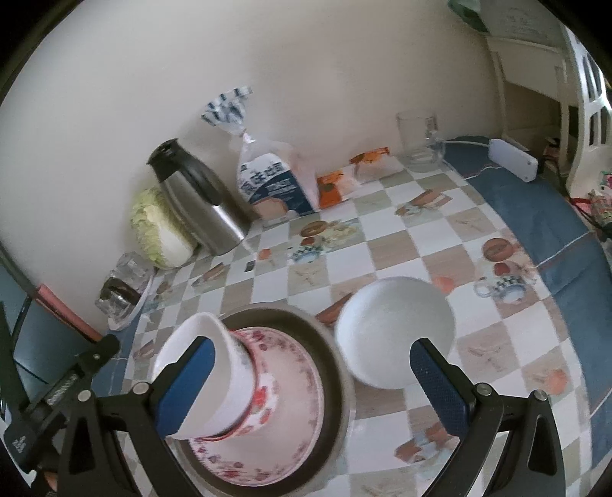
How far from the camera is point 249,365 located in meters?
0.174

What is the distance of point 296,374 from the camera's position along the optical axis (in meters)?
0.222

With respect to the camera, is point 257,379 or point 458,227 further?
point 458,227

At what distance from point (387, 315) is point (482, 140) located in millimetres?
517

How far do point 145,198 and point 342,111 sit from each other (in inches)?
18.43

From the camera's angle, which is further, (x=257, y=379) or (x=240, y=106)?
(x=240, y=106)

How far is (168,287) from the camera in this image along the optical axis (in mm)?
516

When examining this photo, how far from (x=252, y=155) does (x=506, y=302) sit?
0.450m

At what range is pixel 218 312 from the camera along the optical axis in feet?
1.256

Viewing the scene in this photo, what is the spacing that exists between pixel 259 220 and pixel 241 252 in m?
0.099

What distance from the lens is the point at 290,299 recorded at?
1.109 feet

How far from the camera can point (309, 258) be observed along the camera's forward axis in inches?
14.80

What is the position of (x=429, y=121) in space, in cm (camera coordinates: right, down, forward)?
(21.8, -27.1, 32.9)

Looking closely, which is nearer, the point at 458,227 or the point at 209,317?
the point at 209,317

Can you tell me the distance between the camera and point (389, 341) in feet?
0.751

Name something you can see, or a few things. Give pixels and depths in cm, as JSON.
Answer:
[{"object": "table", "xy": [390, 244], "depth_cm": 32.7}]

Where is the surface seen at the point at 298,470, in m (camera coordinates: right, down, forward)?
(-0.010, 0.169, 0.143)

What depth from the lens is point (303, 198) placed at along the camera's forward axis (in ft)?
1.381
